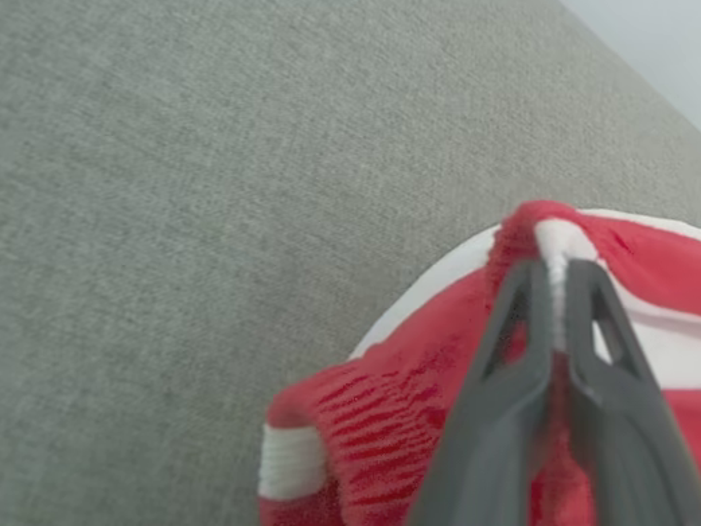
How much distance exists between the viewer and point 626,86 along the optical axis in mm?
334

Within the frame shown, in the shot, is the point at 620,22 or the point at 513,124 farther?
the point at 620,22

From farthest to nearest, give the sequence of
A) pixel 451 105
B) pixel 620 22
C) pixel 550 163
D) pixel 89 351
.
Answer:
pixel 620 22 > pixel 550 163 > pixel 451 105 > pixel 89 351

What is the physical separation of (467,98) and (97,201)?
0.432 feet

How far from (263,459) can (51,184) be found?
69mm

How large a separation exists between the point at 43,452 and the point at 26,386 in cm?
1.2

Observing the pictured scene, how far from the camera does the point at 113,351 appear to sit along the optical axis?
5.62 inches

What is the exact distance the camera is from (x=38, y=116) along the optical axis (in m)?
0.151

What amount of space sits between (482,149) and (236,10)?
9.0cm

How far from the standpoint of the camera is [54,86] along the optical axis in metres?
0.155

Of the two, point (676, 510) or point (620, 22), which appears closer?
point (676, 510)

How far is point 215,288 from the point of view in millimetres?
157

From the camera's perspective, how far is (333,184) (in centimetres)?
18.4

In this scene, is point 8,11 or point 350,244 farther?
point 350,244

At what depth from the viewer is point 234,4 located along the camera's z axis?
189 mm

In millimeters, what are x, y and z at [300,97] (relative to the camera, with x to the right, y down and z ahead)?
(-13, -46, 189)

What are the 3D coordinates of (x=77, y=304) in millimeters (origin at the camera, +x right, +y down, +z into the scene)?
(-51, 8, 142)

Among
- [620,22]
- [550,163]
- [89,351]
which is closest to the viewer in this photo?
[89,351]

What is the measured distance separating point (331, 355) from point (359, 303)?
0.055 feet

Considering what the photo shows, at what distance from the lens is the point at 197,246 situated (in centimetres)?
15.8

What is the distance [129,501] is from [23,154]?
2.79 inches

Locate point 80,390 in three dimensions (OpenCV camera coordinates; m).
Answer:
(-0.049, 0.024, 0.138)

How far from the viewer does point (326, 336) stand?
6.59 inches
